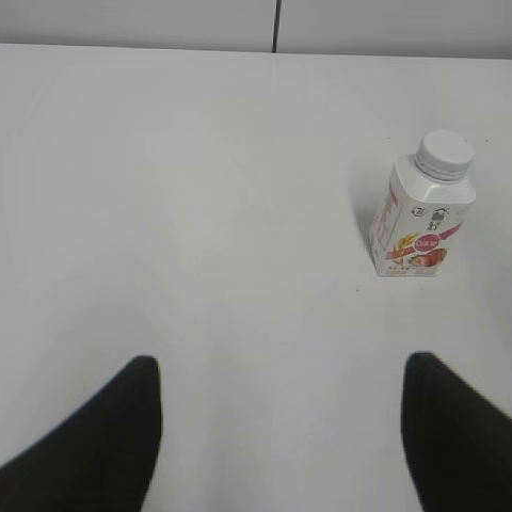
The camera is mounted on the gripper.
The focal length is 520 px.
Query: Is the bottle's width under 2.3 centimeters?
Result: No.
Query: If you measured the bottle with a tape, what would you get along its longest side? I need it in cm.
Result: My estimate is 11.7 centimeters.
